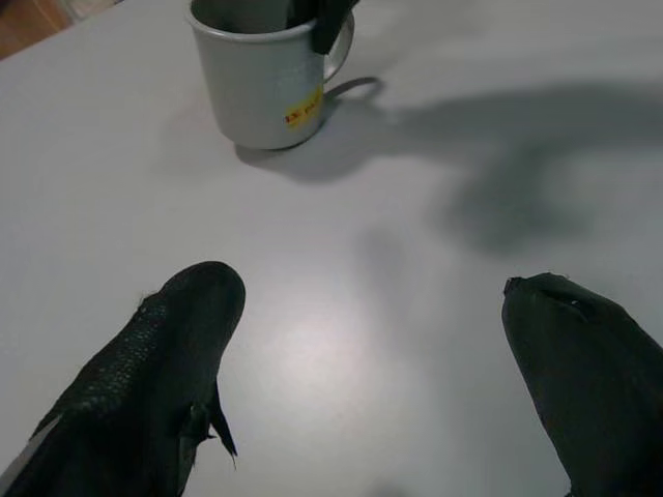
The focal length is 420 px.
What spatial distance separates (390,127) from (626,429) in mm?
229

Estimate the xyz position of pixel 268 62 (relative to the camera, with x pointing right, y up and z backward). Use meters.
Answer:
(-0.034, 0.096, -0.215)

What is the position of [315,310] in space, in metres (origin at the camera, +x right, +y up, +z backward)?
(-0.010, -0.029, -0.205)

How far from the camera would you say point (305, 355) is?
0.192 metres

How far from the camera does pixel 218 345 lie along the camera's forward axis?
86 mm

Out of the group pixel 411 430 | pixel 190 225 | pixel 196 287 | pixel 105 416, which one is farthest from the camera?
pixel 190 225

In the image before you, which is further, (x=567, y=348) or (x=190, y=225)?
(x=190, y=225)

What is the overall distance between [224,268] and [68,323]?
0.529 ft

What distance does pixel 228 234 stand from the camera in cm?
23.7

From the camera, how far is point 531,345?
0.290ft

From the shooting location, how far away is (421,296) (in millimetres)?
199

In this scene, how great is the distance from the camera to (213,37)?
0.206m

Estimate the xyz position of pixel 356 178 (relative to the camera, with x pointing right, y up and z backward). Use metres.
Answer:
(0.012, 0.041, -0.247)

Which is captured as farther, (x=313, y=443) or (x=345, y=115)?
(x=345, y=115)

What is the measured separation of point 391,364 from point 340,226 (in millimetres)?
81

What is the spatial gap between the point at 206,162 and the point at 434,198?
146mm

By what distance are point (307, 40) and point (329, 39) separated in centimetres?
1.2

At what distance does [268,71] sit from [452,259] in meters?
0.135

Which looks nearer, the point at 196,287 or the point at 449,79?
the point at 196,287

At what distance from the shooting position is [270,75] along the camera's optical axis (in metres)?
0.222

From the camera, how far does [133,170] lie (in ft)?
0.901

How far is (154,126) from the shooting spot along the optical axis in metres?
0.299

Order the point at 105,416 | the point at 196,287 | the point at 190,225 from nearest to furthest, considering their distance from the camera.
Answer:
1. the point at 105,416
2. the point at 196,287
3. the point at 190,225
